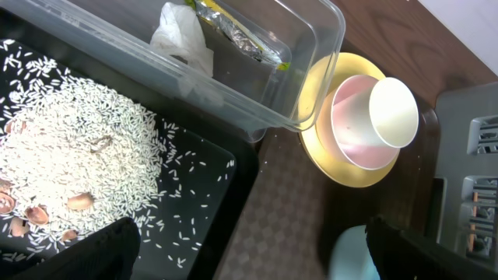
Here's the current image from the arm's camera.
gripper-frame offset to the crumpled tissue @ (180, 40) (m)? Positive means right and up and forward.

[-0.070, +0.051, +0.201]

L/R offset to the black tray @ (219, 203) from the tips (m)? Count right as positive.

-0.035

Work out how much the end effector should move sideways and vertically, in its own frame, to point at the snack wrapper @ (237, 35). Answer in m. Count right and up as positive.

[-0.013, +0.056]

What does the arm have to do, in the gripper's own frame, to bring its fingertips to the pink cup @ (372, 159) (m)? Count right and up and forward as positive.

[+0.150, -0.084, +0.198]

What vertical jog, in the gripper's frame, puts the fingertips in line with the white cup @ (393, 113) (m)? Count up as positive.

-0.025

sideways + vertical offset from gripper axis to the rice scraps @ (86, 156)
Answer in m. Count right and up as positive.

[-0.152, -0.043]

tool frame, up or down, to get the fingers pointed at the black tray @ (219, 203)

down

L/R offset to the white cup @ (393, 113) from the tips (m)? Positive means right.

+0.161

